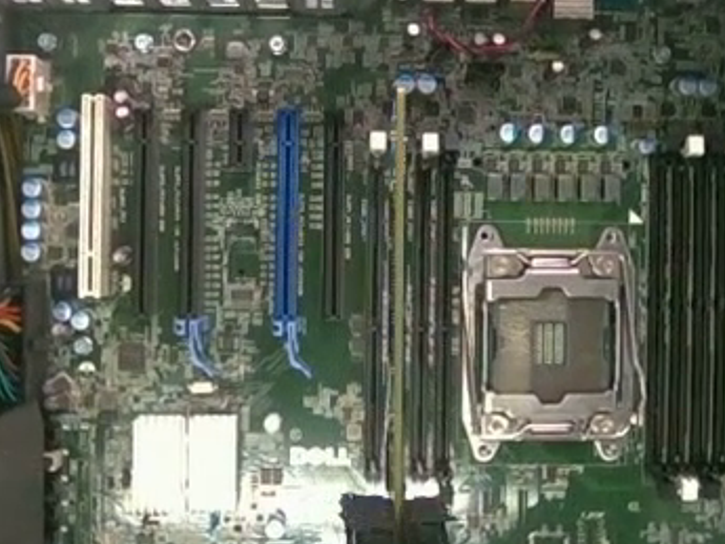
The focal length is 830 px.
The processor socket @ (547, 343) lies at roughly 14.5 in from the camera.
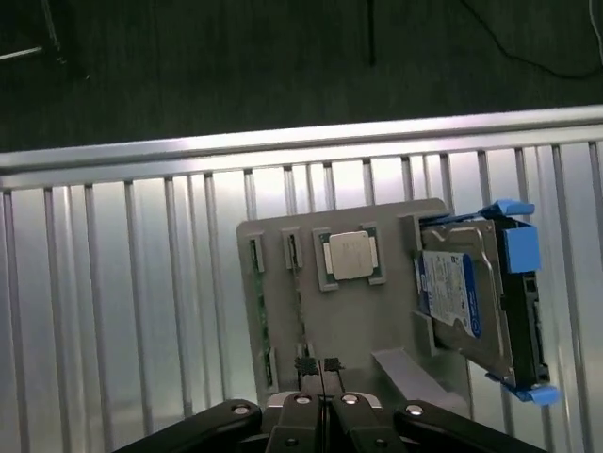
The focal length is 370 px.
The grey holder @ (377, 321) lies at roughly 14.2 in from the camera.
